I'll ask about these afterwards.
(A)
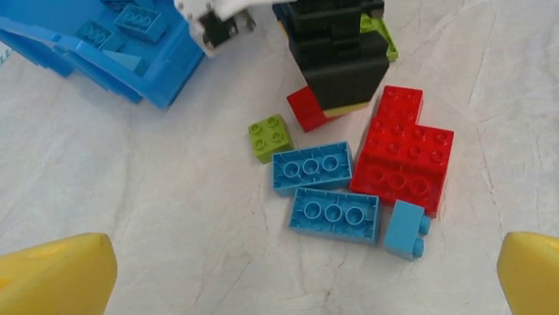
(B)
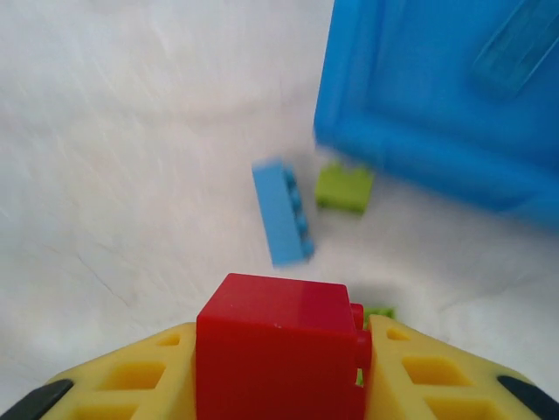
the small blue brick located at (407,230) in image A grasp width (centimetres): 2.4
